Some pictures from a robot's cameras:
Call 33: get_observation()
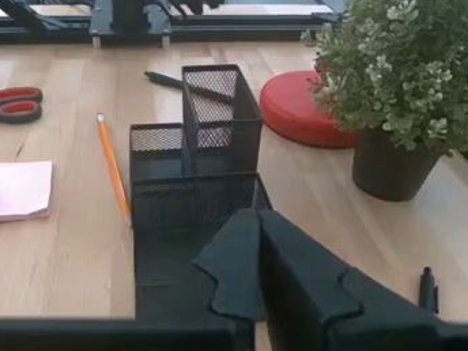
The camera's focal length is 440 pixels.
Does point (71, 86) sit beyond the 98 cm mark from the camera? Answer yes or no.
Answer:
No.
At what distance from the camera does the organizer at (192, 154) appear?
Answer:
38.2 cm.
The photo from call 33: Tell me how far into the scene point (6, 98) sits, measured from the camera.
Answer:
50.4 cm.
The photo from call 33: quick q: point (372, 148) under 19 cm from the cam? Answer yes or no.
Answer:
No.
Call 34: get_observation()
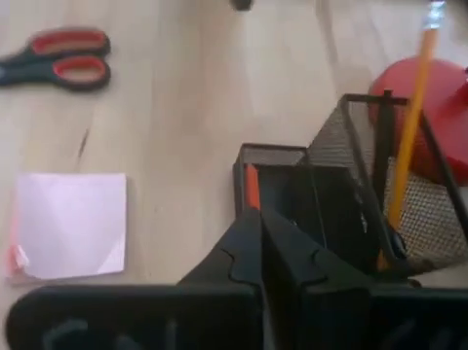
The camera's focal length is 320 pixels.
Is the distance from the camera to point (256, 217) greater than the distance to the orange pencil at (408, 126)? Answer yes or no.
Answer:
No.
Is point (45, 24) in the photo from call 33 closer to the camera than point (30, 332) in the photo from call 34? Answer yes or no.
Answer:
No.
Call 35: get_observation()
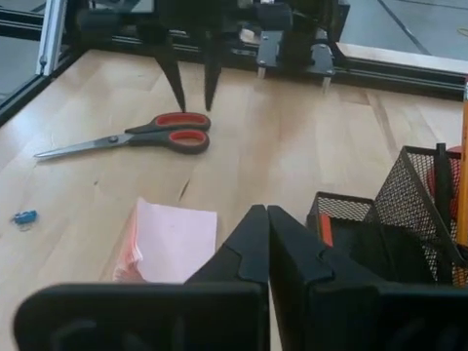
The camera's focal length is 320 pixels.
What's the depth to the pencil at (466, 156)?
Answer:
22.5 cm.
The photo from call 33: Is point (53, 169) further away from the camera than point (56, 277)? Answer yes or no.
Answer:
Yes.
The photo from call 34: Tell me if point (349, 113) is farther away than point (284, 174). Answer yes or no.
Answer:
No.
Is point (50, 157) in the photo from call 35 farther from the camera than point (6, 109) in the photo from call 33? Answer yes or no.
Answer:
No.
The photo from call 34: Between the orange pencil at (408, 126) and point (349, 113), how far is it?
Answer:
3.9 cm.
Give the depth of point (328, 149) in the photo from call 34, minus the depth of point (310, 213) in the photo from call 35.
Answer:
-7.3 cm.
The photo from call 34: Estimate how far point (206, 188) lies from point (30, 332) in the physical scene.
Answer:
22.2 cm.
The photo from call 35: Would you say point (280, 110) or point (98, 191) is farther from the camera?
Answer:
Point (280, 110).
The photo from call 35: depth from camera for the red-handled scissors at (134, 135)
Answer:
36.4 cm.
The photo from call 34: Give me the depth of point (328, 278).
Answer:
6.1 cm.
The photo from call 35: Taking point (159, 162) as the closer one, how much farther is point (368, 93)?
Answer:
16.6 cm.
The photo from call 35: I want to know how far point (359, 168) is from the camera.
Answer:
37.0 cm.
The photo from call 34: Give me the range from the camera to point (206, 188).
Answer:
25.5 cm.
